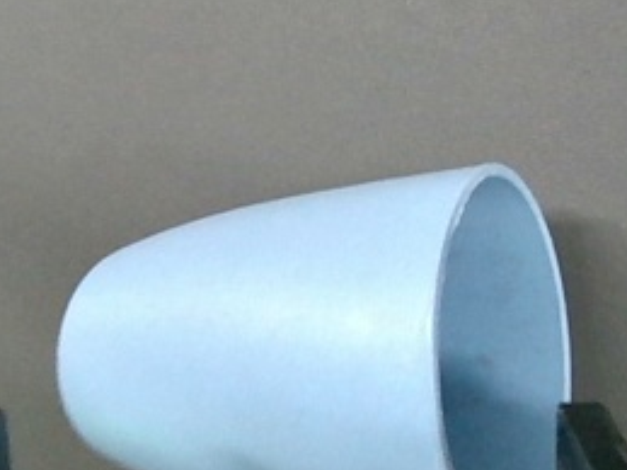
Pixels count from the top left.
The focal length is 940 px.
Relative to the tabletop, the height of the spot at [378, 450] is 8cm.
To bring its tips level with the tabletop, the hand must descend 8cm.
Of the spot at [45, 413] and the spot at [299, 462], the spot at [45, 413] is lower.
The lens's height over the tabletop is 23cm.
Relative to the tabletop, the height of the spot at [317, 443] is 8cm.
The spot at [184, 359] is 8cm above the tabletop.
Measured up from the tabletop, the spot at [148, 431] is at 7cm.
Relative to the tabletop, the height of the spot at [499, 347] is 2cm.
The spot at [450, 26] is 0cm above the tabletop.
